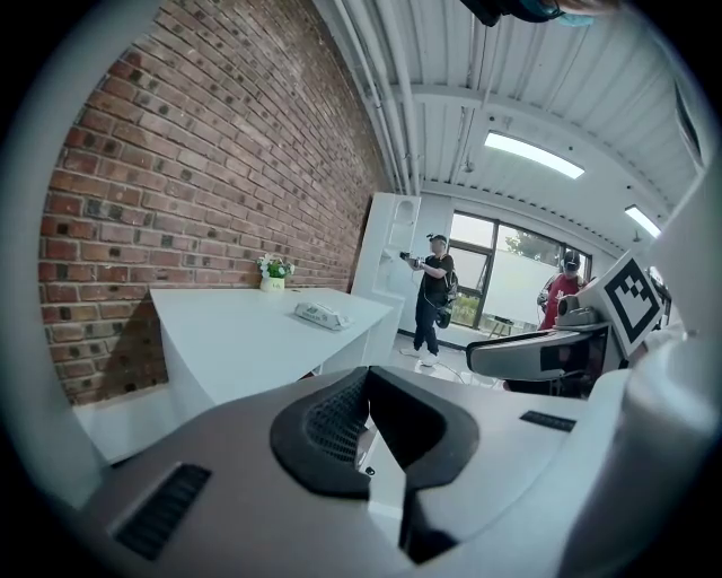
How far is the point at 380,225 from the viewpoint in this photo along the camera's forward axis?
5.999 ft

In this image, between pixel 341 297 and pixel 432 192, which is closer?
pixel 341 297

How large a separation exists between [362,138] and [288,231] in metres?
1.26

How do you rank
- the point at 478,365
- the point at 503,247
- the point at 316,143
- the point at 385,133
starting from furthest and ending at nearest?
the point at 503,247 > the point at 385,133 > the point at 316,143 > the point at 478,365

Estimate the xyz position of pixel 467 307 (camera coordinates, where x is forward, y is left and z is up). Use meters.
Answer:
(2.962, -2.000, -0.409)

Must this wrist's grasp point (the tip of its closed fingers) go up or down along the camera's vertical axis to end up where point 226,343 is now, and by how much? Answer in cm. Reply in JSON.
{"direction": "down", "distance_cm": 6.4}

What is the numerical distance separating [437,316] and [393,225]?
4.110ft

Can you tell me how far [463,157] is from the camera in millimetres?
1859

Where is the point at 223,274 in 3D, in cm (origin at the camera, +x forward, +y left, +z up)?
(61.4, 59.9, 4.9)

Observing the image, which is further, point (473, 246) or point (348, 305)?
point (473, 246)

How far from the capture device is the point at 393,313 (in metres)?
1.84

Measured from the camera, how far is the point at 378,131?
4.968 feet

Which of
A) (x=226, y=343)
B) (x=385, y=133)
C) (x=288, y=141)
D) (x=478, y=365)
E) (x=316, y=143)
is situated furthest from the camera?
(x=385, y=133)

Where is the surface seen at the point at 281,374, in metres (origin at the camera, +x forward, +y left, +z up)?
(0.262, 0.143, -0.154)

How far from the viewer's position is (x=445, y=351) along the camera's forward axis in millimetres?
2607

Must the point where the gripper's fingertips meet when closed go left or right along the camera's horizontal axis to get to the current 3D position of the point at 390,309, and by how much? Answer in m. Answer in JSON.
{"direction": "right", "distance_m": 0.188}

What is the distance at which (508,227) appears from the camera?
2734 millimetres

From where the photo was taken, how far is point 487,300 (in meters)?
2.84

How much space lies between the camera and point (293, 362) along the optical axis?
0.31 metres

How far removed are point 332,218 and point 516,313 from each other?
3.71 metres

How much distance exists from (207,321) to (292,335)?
22.6cm

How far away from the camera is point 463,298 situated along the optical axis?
298.8 centimetres

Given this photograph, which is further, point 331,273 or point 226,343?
point 331,273

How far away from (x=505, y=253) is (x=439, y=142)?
2.41 metres

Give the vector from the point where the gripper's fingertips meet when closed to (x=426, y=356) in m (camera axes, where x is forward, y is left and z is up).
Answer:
(2.090, -0.880, -0.922)

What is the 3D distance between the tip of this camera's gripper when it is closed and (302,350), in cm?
30.9

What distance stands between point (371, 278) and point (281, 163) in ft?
4.54
